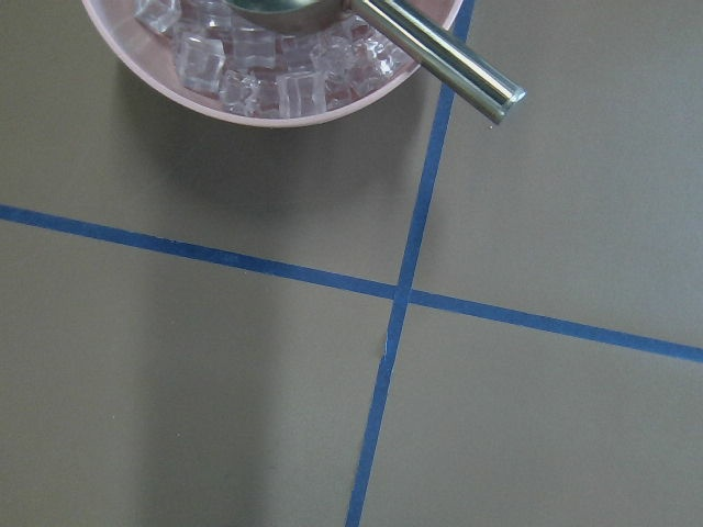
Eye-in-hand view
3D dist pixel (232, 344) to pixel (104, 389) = 9.4 cm
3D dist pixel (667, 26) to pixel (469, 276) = 21.8 cm
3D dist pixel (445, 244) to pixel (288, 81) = 14.9 cm
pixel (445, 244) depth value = 35.2 cm
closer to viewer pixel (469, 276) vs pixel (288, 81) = Pixel (288, 81)
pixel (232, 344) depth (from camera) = 35.3 cm
